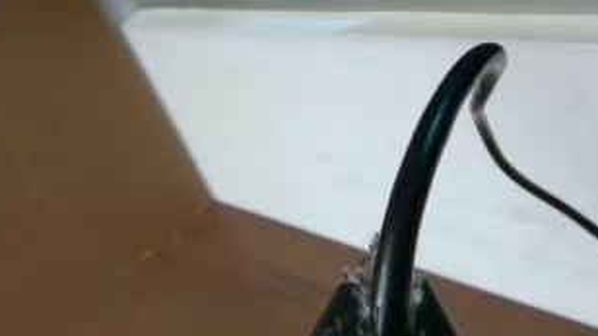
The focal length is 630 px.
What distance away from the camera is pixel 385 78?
64.8 cm

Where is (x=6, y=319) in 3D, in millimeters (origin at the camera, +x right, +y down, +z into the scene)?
(-409, 212, 967)

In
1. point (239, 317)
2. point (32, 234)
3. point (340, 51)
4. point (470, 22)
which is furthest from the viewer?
point (32, 234)

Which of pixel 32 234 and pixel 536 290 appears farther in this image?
pixel 32 234

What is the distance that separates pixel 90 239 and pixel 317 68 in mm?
508

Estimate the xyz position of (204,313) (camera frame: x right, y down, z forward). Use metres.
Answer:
(-0.129, 0.204, 0.936)

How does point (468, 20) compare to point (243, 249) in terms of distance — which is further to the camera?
point (243, 249)

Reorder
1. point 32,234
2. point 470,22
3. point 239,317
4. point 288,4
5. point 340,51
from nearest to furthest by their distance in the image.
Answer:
point 470,22 → point 340,51 → point 288,4 → point 239,317 → point 32,234

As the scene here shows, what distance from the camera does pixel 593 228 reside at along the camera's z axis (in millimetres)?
571

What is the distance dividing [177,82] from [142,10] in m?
0.12

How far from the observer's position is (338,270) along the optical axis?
89.7cm

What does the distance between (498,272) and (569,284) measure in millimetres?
93

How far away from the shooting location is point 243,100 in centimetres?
87.6

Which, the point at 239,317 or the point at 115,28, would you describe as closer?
the point at 239,317

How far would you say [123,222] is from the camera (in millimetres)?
1057

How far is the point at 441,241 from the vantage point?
766mm

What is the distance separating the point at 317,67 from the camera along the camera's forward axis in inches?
28.17

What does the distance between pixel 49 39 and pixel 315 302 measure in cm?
52.5

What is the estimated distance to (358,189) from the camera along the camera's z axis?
0.82m

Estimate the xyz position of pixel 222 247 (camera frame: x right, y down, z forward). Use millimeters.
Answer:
(-118, 125, 1043)

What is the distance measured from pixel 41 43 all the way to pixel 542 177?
0.71 metres

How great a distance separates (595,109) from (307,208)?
519 mm

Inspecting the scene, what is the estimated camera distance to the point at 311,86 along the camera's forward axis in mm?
744
